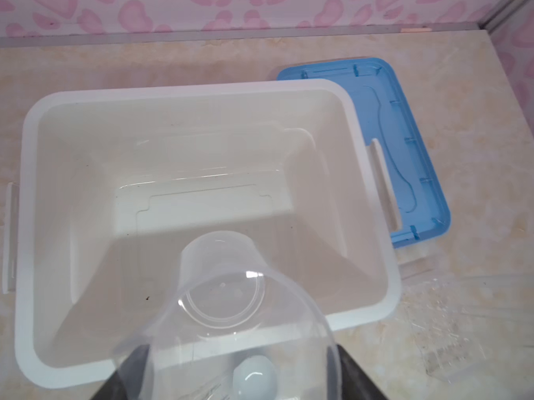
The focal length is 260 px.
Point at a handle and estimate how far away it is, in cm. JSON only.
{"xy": [384, 185], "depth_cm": 27.5}
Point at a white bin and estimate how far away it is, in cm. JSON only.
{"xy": [150, 167], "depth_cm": 37.7}
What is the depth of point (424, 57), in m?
0.552
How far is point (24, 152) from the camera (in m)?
0.231
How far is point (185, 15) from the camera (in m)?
0.488
